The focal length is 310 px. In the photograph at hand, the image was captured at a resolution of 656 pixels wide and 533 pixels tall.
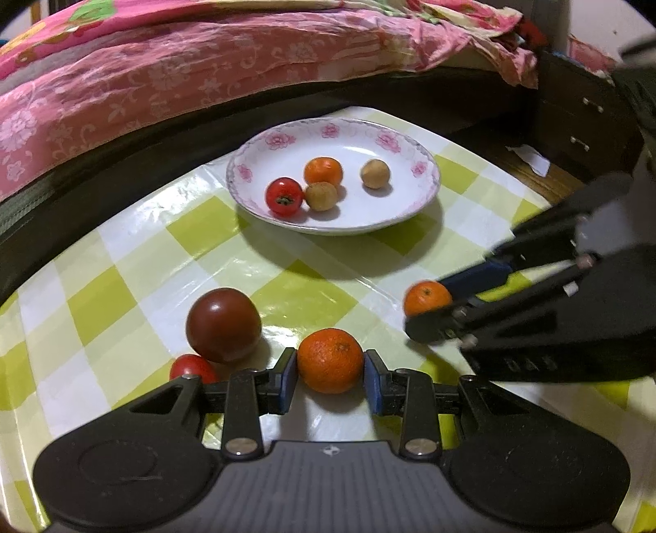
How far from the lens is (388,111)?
444mm

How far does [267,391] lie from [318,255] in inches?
5.28

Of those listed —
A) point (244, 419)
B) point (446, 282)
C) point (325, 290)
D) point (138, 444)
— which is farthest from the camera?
point (325, 290)

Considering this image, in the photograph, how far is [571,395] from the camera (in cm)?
15.0

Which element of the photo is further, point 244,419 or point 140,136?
point 140,136

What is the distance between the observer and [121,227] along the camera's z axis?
23.0 cm

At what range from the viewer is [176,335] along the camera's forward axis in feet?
0.581

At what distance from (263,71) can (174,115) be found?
0.113m

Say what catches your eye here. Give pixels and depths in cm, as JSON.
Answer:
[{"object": "orange", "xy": [330, 360], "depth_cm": 13.5}, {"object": "dark brown-red tomato", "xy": [223, 324], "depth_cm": 14.8}, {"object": "small red tomato", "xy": [192, 367], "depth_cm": 14.2}, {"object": "white floral plate", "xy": [410, 148], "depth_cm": 27.0}, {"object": "green-and-white checked cloth", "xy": [122, 262], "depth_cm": 21.0}]

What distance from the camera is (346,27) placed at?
0.993 ft

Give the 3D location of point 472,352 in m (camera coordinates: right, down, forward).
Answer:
(0.052, 0.025, 0.101)

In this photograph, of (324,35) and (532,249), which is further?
(324,35)

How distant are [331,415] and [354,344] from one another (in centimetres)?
4.3

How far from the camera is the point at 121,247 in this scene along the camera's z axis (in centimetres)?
21.9

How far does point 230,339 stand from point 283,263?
82 mm

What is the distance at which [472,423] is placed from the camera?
0.070 m

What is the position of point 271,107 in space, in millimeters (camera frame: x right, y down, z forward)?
(-68, -203, 305)

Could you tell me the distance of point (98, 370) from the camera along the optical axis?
0.503 ft
